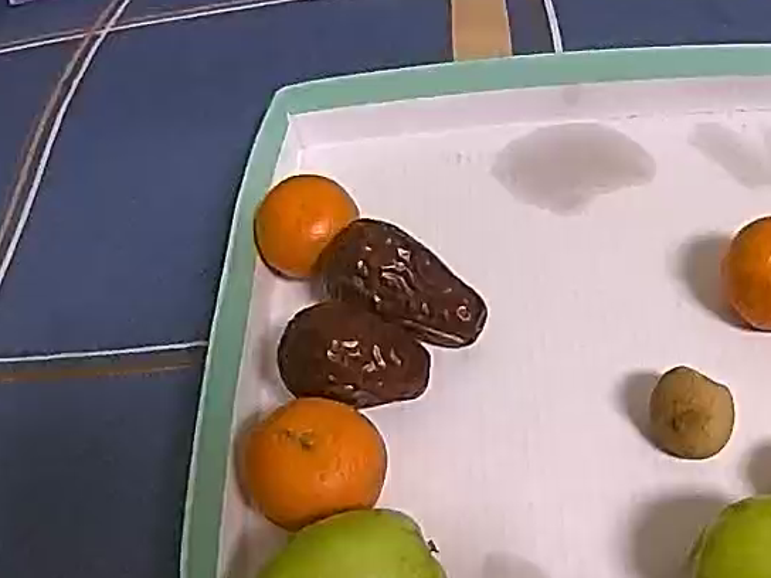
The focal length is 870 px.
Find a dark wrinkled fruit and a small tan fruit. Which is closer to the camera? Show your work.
Dark wrinkled fruit: at (369, 265), depth ~ 26.7 cm
Small tan fruit: at (692, 411), depth ~ 23.8 cm
Compare the depths: 23.8 < 26.7
Answer: small tan fruit
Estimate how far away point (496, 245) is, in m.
0.303
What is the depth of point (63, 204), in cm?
34.0
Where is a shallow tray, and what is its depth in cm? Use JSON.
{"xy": [581, 187], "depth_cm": 31.7}
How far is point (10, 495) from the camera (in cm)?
25.9
